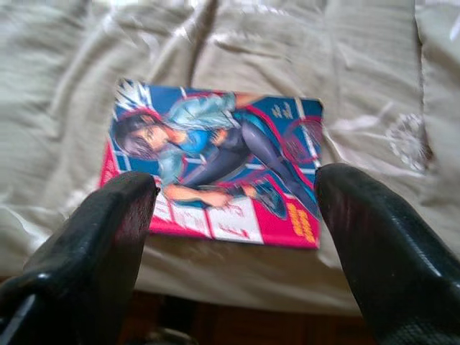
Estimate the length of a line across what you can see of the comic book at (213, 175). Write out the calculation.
True span ≈ 13.4 cm
Edges: (207, 238), (222, 91)
Apparent span = √((222 - 207)² + (238 - 91)²) = 148 px
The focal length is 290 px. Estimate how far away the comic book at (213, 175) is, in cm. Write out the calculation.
Distance from the camera = focal length × true span / apparent span = 290 × 13.4 / 148 = 26.3 cm
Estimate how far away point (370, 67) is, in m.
0.279
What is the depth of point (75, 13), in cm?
29.3
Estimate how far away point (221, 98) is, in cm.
26.7
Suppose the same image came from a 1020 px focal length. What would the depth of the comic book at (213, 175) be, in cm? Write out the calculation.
Distance from the camera = focal length × true span / apparent span = 1020 × 13.4 / 148 = 92.4 cm
